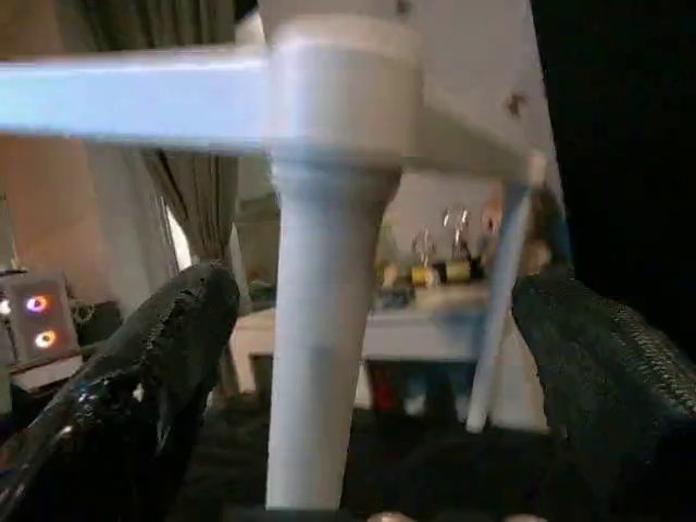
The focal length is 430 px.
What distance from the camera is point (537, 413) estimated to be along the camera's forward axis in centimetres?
57.3
